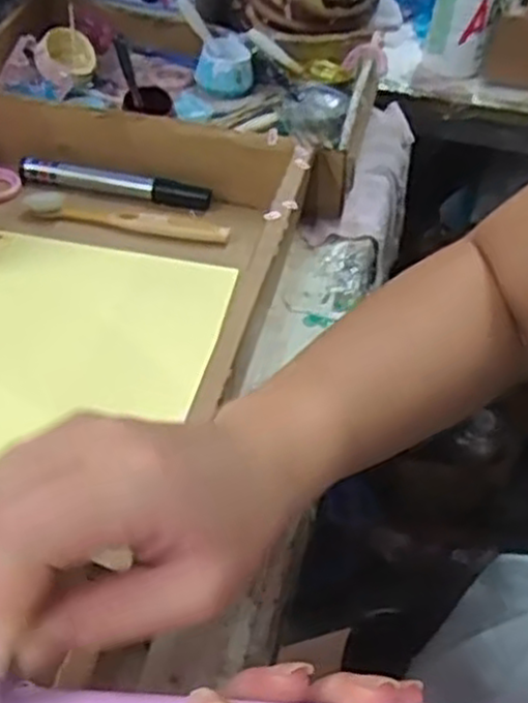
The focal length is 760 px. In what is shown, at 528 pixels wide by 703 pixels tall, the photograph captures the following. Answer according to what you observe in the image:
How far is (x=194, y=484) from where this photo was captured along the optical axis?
218 millimetres

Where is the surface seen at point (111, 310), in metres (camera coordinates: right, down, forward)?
(-0.092, -0.023, 0.452)

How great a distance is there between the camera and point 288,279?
19.86 inches

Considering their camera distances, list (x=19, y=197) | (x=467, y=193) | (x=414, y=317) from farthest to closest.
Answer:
(x=467, y=193) > (x=19, y=197) > (x=414, y=317)

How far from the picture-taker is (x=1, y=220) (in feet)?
1.672

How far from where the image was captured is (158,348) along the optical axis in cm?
42.7

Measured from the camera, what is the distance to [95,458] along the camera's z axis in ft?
0.683

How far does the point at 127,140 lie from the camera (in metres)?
0.538

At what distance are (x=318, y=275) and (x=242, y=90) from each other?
229mm

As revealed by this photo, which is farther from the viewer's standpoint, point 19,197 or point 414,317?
point 19,197

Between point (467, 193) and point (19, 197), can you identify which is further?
point (467, 193)

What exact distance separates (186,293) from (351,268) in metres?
0.115

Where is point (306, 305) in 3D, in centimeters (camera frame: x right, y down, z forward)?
(2.5, -2.6, 48.9)

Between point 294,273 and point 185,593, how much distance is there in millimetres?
320

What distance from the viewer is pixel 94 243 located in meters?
0.502

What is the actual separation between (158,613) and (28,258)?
0.327m

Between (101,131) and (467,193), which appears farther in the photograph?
(467,193)

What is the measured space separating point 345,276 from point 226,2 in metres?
0.307

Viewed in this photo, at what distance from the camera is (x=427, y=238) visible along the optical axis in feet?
3.167

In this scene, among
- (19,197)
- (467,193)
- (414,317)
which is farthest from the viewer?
(467,193)

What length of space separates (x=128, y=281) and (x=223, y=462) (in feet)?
0.872

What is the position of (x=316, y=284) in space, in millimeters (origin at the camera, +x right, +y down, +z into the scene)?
(31, -40, 502)

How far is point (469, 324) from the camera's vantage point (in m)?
0.349
